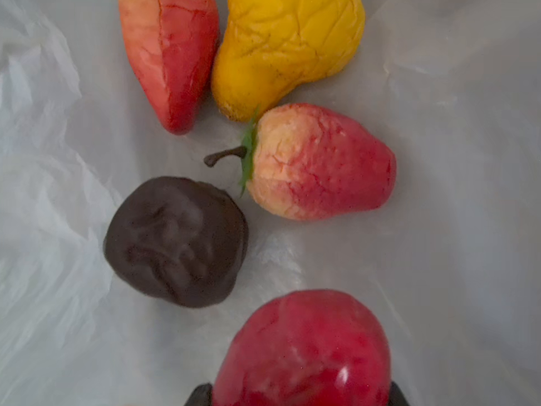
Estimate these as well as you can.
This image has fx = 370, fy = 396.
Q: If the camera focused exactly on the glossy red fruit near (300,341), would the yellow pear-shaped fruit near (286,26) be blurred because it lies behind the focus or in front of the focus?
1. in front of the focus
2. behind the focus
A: 2
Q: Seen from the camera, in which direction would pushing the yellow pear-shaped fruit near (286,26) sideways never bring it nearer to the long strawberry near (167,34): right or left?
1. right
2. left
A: 1
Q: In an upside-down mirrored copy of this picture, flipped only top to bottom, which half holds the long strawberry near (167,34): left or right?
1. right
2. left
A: 2
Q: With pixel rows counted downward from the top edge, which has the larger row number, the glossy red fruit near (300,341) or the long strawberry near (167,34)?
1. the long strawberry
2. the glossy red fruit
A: 2
